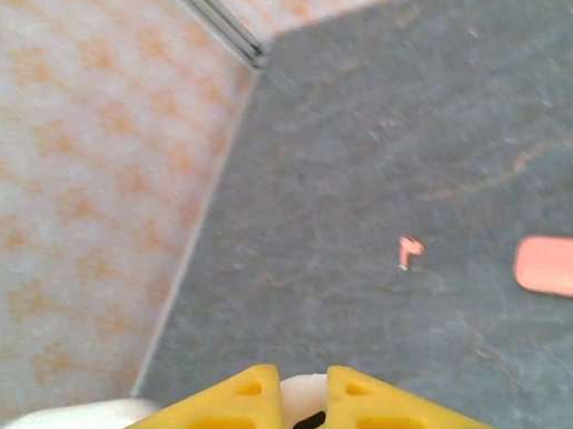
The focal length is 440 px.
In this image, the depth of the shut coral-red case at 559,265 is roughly 32.9 cm.
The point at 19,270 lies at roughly 59.3 cm from the camera.
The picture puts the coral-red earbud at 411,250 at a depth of 42.9 cm.
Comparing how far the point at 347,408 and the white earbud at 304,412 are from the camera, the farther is the white earbud at 304,412.
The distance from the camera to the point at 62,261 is 63.1 cm.
